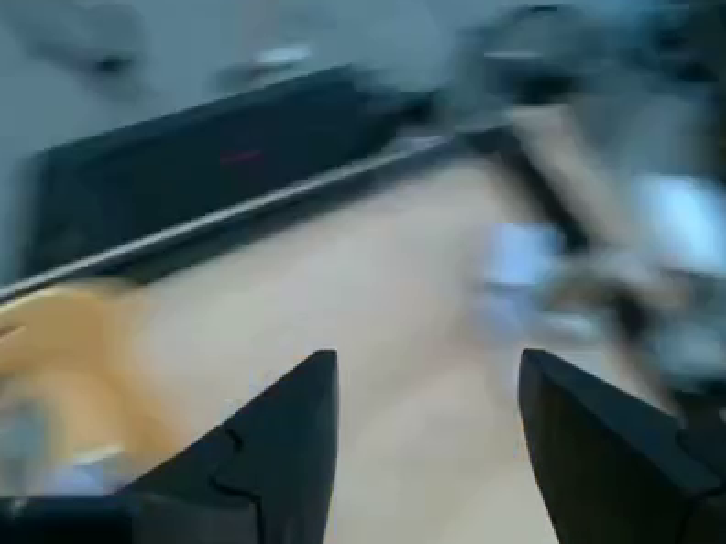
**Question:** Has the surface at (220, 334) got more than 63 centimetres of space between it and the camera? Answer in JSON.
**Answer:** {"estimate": false}

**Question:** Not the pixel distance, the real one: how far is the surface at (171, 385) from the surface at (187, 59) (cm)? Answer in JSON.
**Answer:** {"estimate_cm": 117.8}

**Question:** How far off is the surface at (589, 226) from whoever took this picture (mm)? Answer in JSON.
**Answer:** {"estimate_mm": 642}

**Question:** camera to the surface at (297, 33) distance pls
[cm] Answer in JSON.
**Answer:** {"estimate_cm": 156.9}

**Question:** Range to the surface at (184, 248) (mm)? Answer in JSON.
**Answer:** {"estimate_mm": 388}

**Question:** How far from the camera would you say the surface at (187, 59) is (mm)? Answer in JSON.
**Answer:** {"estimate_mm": 1356}

